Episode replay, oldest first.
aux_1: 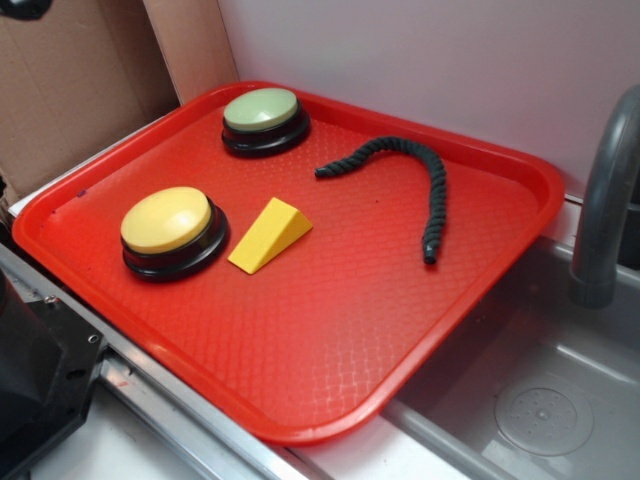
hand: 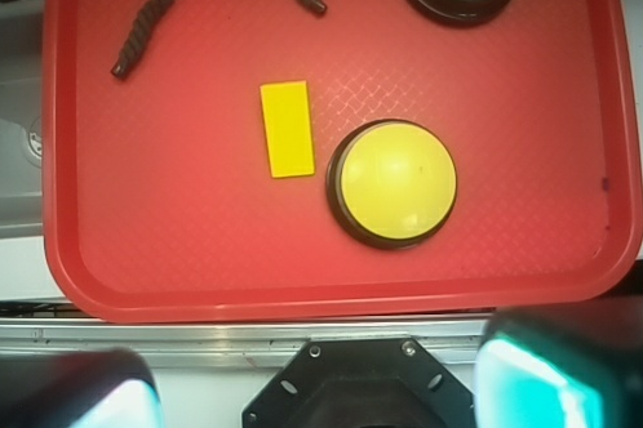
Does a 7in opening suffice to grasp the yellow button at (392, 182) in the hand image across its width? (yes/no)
Yes
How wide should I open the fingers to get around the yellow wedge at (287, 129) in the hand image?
1.2in
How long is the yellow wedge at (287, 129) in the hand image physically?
2.5in
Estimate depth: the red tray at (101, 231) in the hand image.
11.3in
